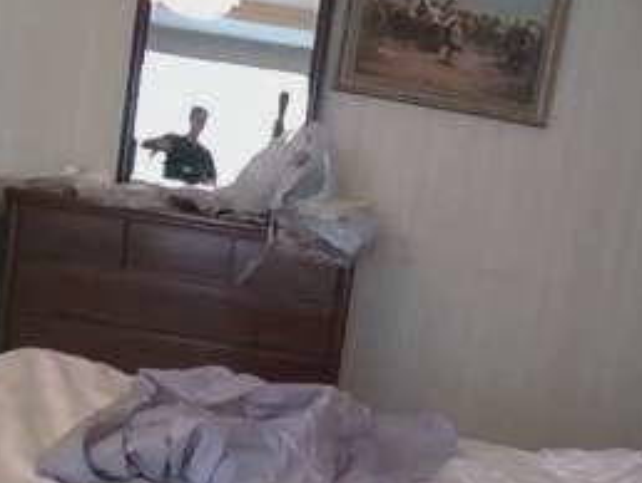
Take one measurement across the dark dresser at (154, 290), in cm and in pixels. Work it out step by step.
Physical span: about 112.9 cm
Opposite edges: (6, 268), (345, 319)
Apparent span = sqrt((345 - 6)^2 + (319 - 268)^2) = 343 px
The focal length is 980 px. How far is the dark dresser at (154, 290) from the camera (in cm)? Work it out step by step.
Depth = focal length * physical span / apparent span = 980 * 112.9 / 343 = 322.6 cm
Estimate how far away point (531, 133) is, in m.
3.61
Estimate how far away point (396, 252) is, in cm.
368.2
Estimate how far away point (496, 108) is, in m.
3.59
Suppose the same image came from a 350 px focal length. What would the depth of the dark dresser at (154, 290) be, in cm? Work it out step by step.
Depth = focal length * physical span / apparent span = 350 * 112.9 / 343 = 115.2 cm
